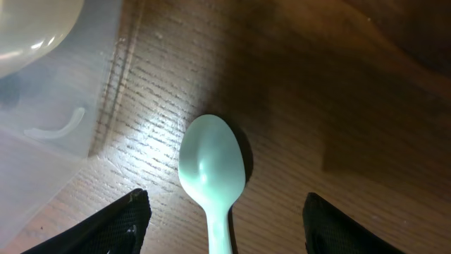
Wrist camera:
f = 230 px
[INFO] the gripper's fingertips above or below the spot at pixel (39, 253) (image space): above
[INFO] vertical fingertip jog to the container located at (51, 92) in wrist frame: up: 1.5 in
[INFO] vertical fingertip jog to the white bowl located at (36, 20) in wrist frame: up: 2.8 in
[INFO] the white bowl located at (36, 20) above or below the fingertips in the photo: above
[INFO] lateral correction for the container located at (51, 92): left: 3.4 in
